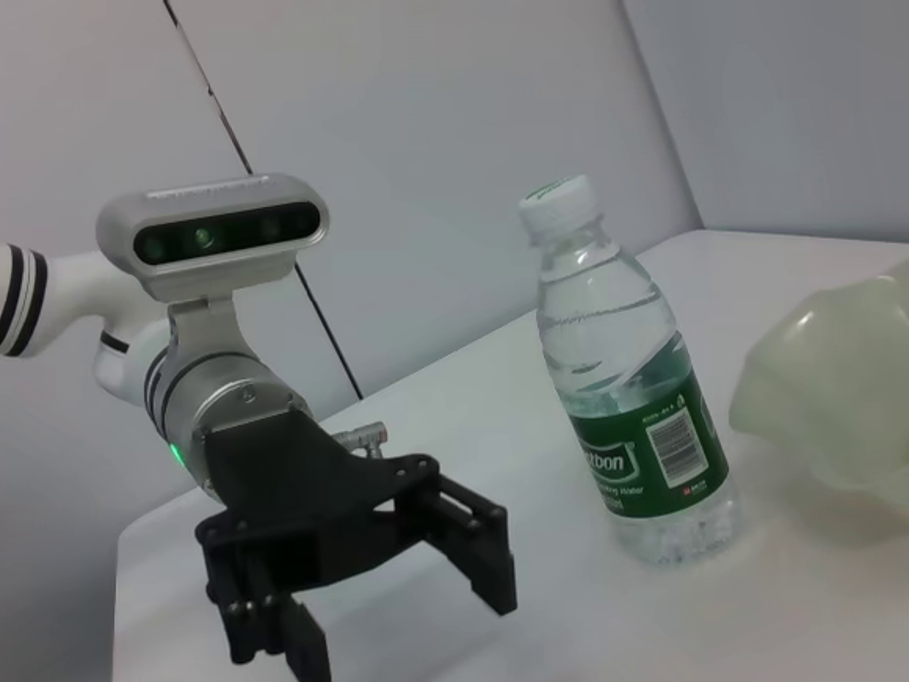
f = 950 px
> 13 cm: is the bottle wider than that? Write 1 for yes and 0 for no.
0
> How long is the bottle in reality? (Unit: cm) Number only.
17.9
